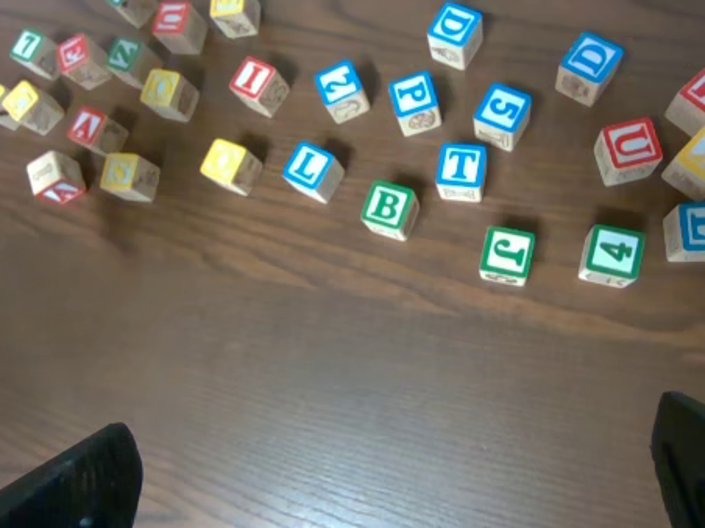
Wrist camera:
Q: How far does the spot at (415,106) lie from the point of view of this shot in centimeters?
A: Roughly 35.2 centimetres
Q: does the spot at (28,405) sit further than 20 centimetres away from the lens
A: Yes
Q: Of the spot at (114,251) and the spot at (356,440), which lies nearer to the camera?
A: The spot at (356,440)
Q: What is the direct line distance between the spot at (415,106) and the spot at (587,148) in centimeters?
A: Roughly 12.3 centimetres
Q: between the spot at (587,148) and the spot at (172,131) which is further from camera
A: The spot at (172,131)
